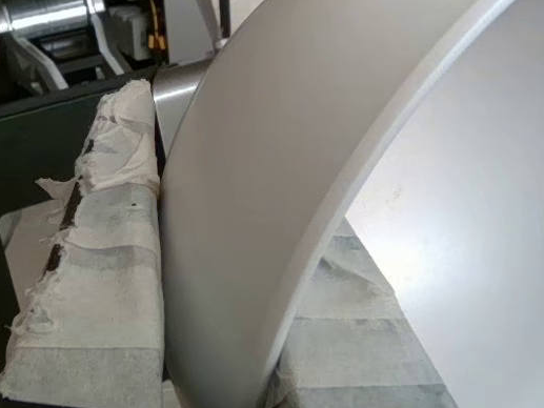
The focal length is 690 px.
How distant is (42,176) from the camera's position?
284mm

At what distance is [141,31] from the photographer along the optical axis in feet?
3.16

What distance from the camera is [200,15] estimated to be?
1.00 metres

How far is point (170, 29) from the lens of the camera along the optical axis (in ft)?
3.21

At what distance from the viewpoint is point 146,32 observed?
0.97m
